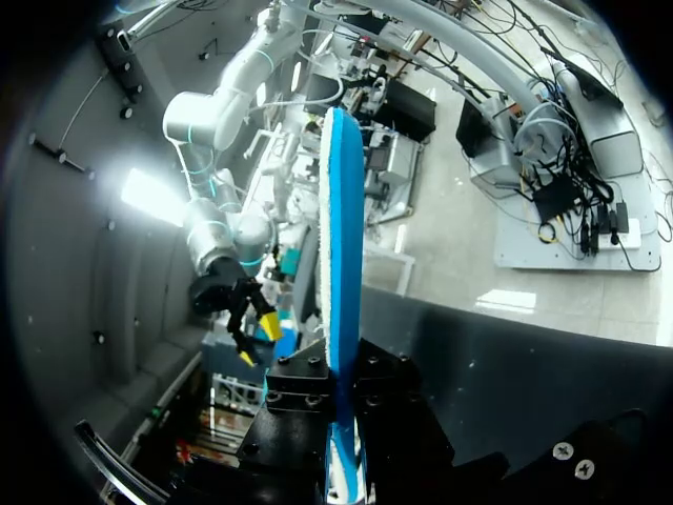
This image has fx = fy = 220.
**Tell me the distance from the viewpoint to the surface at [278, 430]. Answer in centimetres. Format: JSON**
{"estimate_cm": 5.4}

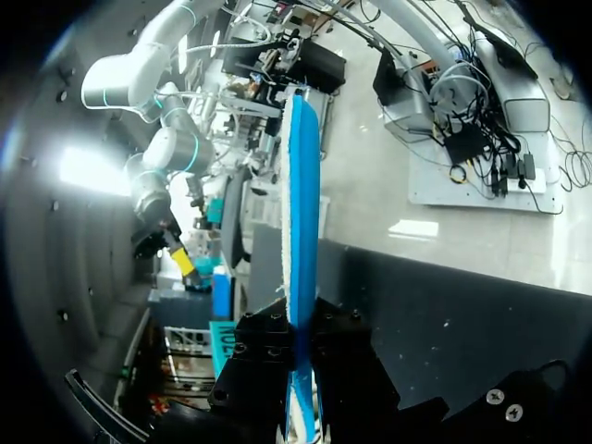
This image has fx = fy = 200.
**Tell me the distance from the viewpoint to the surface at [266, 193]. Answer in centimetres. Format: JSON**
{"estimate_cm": 136.5}

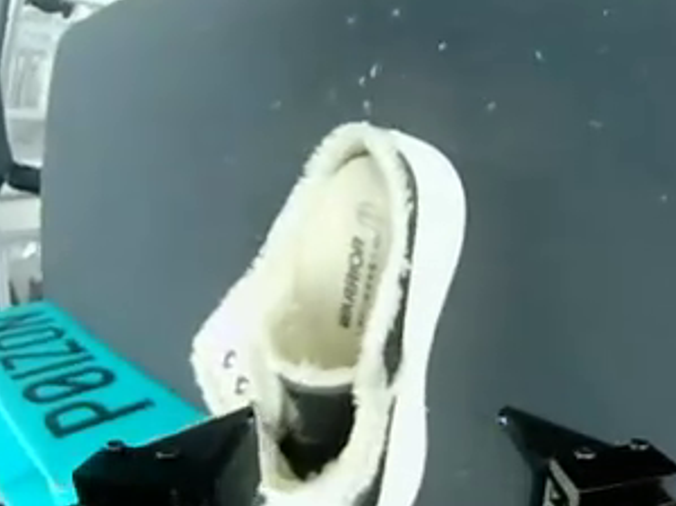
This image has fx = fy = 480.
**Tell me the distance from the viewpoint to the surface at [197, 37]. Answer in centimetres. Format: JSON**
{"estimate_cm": 35.3}

